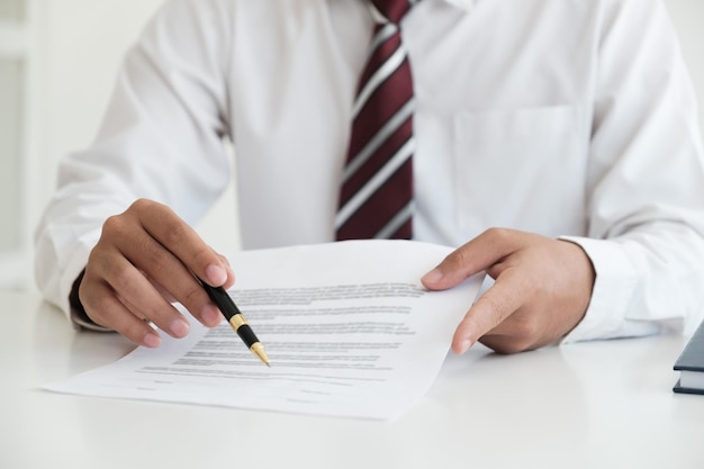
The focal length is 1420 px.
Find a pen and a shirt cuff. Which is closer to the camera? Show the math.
Pen: pixel (236, 321), depth ≈ 85.7 cm
Shirt cuff: pixel (605, 290), depth ≈ 96.4 cm
Compare the depths: 85.7 < 96.4
Closer to the camera: pen
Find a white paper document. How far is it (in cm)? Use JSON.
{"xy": [308, 335], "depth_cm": 88.9}
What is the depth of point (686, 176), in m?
1.141
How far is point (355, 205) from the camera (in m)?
1.234
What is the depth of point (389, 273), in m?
0.937
